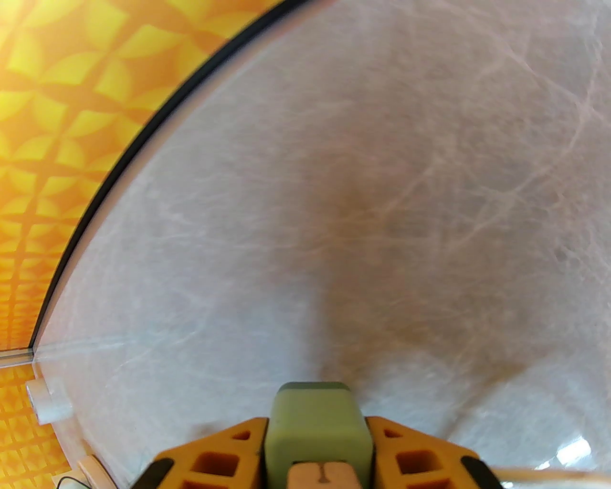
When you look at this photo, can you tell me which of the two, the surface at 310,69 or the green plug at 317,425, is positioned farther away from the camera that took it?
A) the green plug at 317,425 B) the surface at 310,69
B)
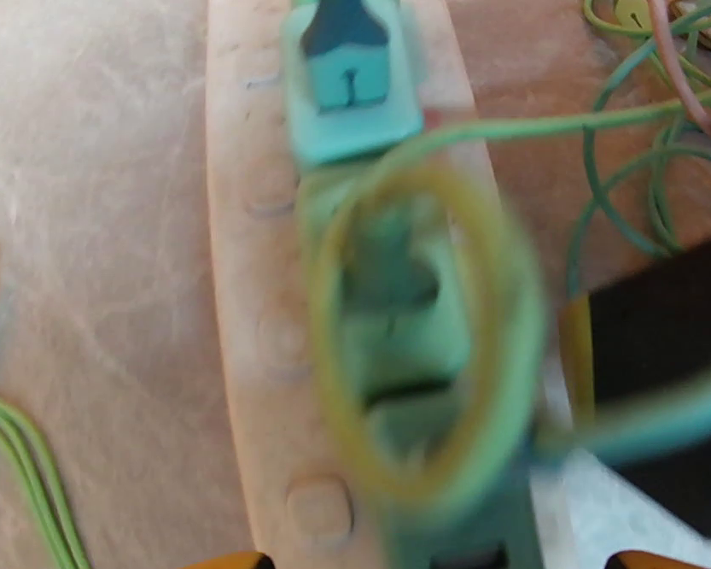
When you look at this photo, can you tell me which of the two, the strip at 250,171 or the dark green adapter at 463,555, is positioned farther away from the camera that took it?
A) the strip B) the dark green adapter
A)
